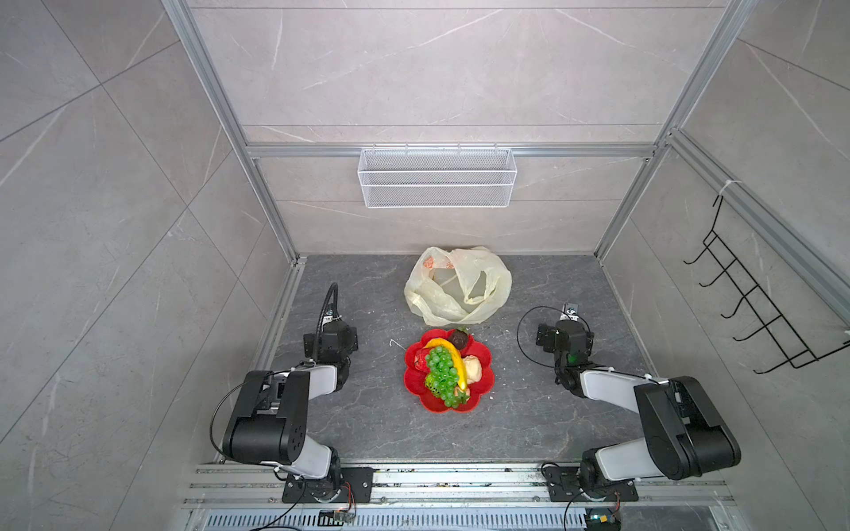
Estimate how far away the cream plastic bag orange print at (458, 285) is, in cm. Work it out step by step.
Edges: (404, 284), (511, 286)
Actual span ≈ 33.4 cm
Span in pixels = √((511 − 404)² + (286 − 284)²) = 107 px
Focal length ≈ 320 px
Distance from the camera = focal length × actual span / span in pixels = 320 × 33.4 / 107 = 99.9 cm
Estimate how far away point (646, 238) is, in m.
1.03
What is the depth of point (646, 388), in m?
0.48
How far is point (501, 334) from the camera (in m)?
1.02
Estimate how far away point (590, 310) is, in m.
1.07
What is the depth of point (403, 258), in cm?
122.0
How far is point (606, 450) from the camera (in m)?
0.64
